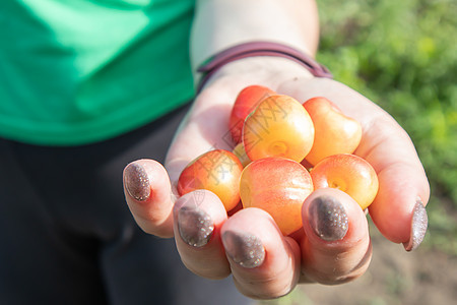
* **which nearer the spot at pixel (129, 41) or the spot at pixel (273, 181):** The spot at pixel (273, 181).
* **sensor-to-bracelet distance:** 33.6cm.
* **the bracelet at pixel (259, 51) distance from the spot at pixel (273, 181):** 8.6cm.
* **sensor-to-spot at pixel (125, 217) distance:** 33.7cm.
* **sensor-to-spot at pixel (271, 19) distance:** 34.6cm.
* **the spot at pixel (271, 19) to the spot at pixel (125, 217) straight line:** 11.1cm.
